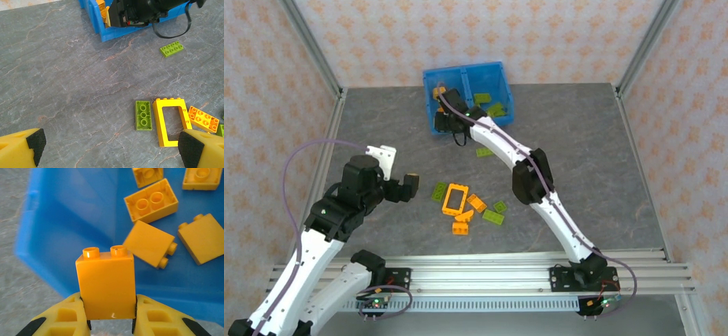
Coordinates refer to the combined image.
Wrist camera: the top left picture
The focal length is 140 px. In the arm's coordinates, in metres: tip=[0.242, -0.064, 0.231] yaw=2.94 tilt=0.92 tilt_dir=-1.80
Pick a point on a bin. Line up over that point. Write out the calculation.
Bin: pixel (115, 33)
Spot straight below the gripper: (109, 148)
Offset right in the image ≈ 0.016 m
Offset up in the image ≈ 0.292 m
Image right, in the arm's axes = (cos(yaw), sin(yaw)) = (cos(2.94), sin(2.94)) = (-0.980, 0.200)
Image up, in the arm's axes = (-sin(yaw), cos(yaw)) = (-0.200, -0.980)
Move = offset right × image right + offset up × image up = 0.016 × (-0.980, 0.200) + 0.292 × (-0.200, -0.980) = (-0.074, -0.283) m
New position = tip + move = (0.242, -0.064) + (-0.074, -0.283) = (0.168, -0.347) m
Length of the move = √((-0.074)² + (-0.283)²) = 0.293 m
Already lined up (within 0.02 m)? 0.293 ≥ 0.02, so no
